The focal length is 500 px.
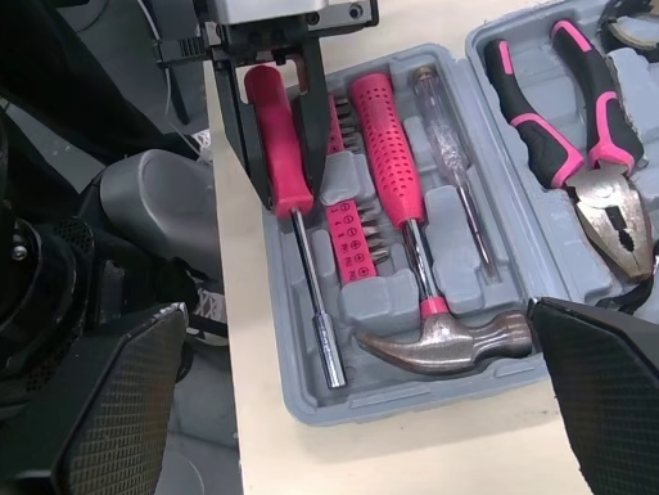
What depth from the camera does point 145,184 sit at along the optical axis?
41.1cm

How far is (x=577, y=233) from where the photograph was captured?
0.736 ft

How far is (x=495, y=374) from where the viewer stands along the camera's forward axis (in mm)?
207

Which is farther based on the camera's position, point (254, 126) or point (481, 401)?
point (254, 126)

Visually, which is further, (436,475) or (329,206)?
(329,206)

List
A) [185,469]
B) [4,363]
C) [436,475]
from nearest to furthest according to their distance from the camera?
1. [436,475]
2. [4,363]
3. [185,469]

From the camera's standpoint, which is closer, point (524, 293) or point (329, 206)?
point (524, 293)

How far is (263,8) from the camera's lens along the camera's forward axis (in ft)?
0.59

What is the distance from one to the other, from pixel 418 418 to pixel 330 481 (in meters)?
0.05

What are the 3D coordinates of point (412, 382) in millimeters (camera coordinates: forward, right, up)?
(217, 36, -58)

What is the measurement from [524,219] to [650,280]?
0.183 ft

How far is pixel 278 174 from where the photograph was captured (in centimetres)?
24.8

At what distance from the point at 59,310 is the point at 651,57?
349mm

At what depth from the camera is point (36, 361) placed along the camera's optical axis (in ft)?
0.93

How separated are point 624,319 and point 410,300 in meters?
0.15

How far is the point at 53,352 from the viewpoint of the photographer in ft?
0.95

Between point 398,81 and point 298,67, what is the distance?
80 mm

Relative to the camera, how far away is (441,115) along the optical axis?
27.7 cm

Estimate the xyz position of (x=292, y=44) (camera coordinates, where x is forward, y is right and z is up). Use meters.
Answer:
(0.231, -0.017, 0.091)

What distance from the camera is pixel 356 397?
21.5 centimetres

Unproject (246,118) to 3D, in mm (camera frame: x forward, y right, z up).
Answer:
(240, -39, 60)

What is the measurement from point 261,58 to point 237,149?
0.04 metres

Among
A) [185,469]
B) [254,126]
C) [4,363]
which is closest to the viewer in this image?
[254,126]
